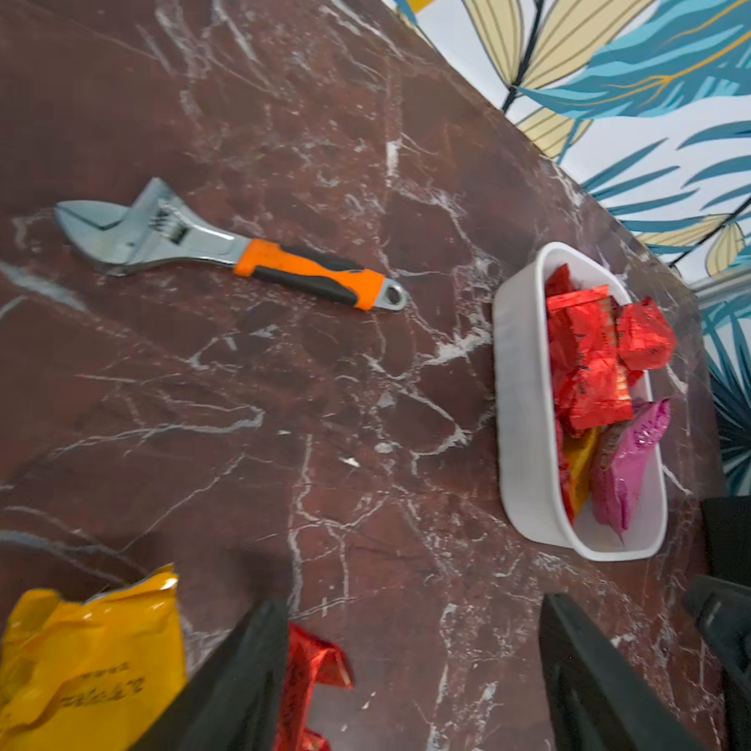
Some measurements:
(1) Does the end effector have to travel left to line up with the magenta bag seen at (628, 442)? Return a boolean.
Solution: false
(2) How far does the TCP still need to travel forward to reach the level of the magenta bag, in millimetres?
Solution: 231 millimeters
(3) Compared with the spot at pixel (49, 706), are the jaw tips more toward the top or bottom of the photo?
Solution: top
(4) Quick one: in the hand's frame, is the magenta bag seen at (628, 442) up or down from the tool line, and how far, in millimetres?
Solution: 121 millimeters down
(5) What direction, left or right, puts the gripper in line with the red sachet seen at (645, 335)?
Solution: right
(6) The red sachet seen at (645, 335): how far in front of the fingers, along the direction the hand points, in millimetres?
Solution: 266 millimeters
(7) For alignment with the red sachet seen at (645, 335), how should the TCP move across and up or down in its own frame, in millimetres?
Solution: 196 millimeters right, 45 millimeters down
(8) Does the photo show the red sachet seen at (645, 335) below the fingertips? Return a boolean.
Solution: false
